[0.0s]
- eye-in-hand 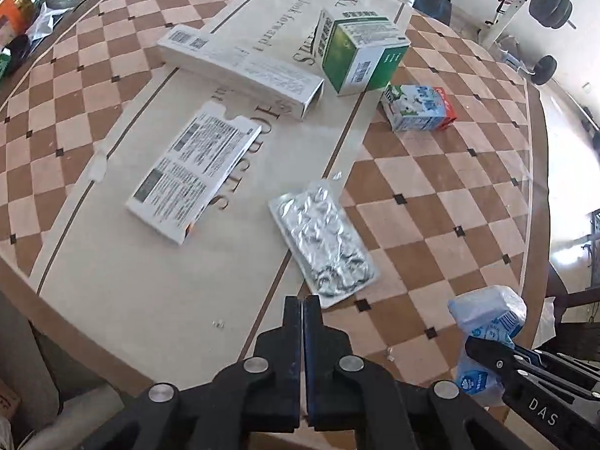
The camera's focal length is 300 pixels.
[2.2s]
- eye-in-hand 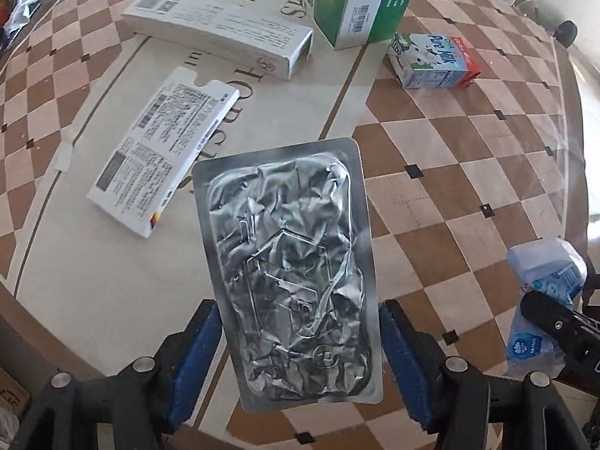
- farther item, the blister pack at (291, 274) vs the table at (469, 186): the table
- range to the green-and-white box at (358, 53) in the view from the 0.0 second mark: 288 millimeters
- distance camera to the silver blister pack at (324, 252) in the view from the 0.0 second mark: 290 millimeters
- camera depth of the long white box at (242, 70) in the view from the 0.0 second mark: 305 millimeters
